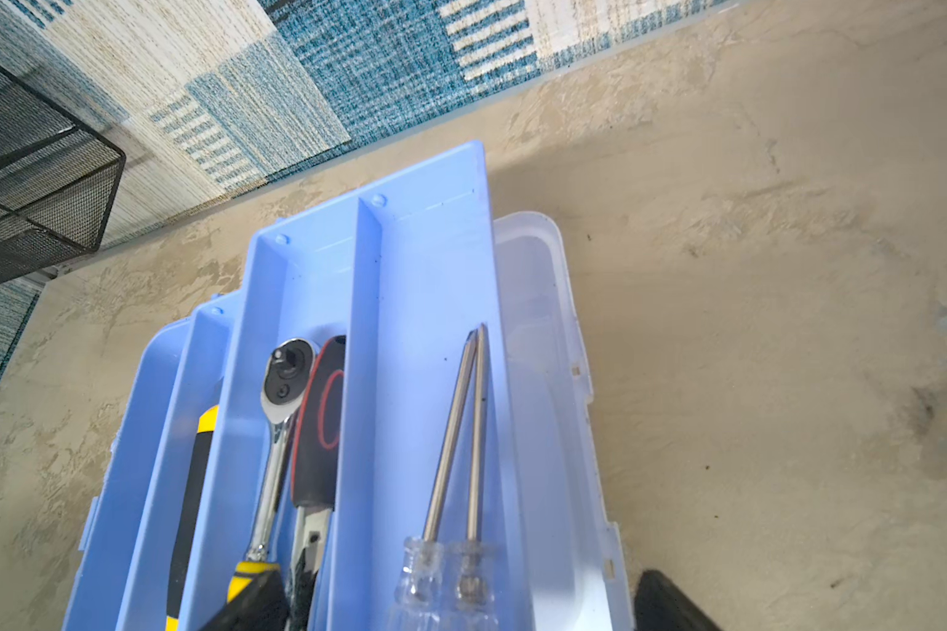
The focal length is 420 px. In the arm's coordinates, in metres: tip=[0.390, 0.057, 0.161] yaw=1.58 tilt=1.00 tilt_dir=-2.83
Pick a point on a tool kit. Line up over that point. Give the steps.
Tool kit: pixel (349, 510)
Spot straight below the gripper: (500, 598)
Gap right in the picture ~ -0.050 m
Gap up in the picture ~ 0.024 m
Picture right, in the arm's axes = (cos(yaw), sin(yaw)) = (cos(1.58), sin(1.58)) = (-0.009, 1.000)
Picture up, in the arm's axes = (-sin(yaw), cos(yaw)) = (-1.000, -0.009)
Move = gap right * picture right + gap up * picture up = -0.050 * (-0.009, 1.000) + 0.024 * (-1.000, -0.009) = (-0.024, -0.050) m
New position = tip + move = (0.390, 0.057) + (-0.024, -0.050) = (0.366, 0.007) m
Distance to move = sqrt((-0.024)**2 + (-0.050)**2) = 0.055 m
Lined up already (within 0.02 m)? 0.055 >= 0.02, so no
